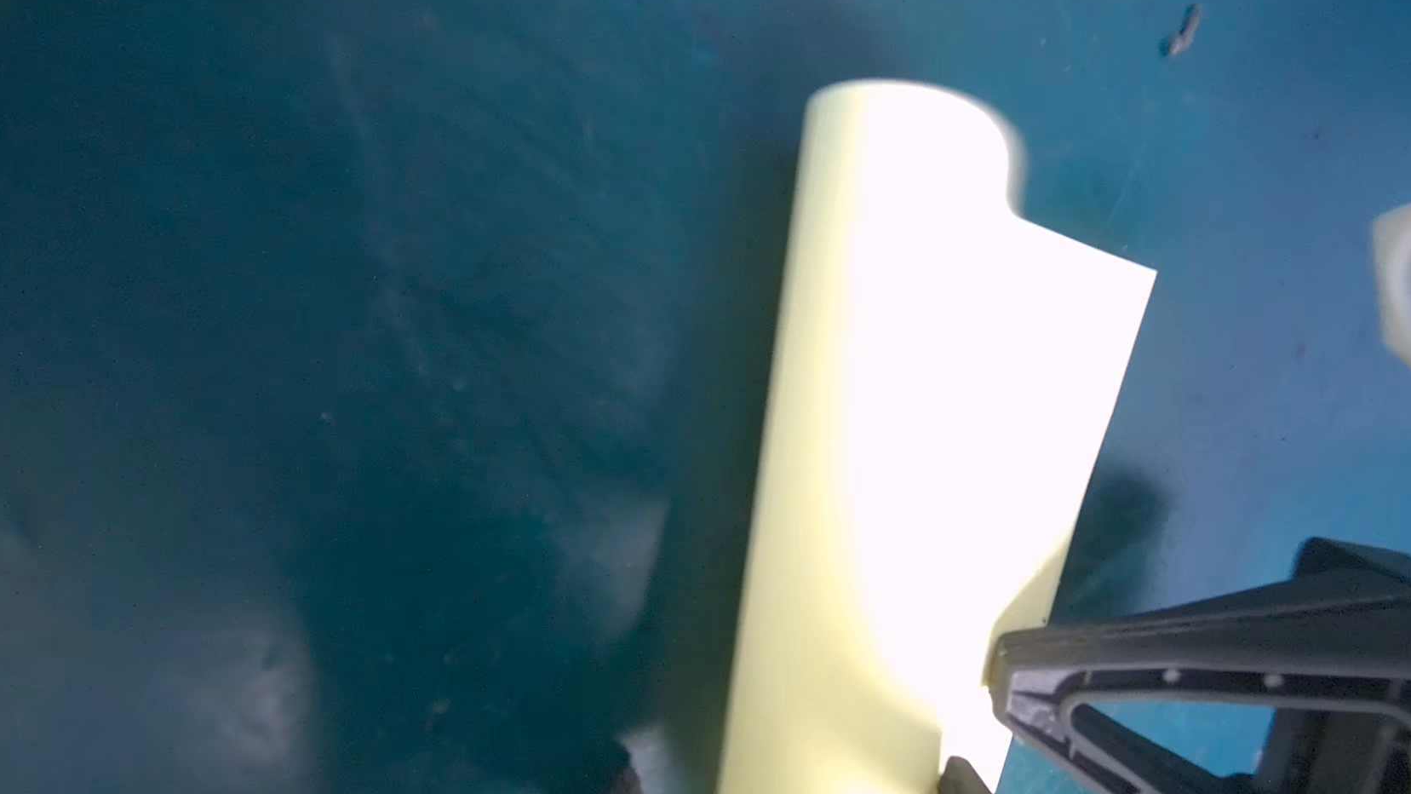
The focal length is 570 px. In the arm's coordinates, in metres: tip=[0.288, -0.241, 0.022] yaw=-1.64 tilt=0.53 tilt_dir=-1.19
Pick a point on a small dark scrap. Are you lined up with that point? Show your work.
Small dark scrap: at (1178, 45)
Going straight down, the gripper lands at: (786, 763)
Error right in the image: about 0.086 m
Error up in the image: about 0.112 m
Image right, in the arm's axes = (cos(yaw), sin(yaw)) = (cos(-1.64), sin(-1.64)) = (-0.069, -0.998)
Image up, in the arm's axes = (-sin(yaw), cos(yaw)) = (0.998, -0.069)
Move = error right * image right + error up * image up = 0.086 * (-0.069, -0.998) + 0.112 * (0.998, -0.069) = (0.106, -0.094) m
New position = tip + move = (0.288, -0.241) + (0.106, -0.094) = (0.394, -0.335) m
Distance to move = sqrt(0.106^2 + (-0.094)^2) = 0.142 m
Lined up (within 0.02 m)? 0.142 >= 0.02, so no
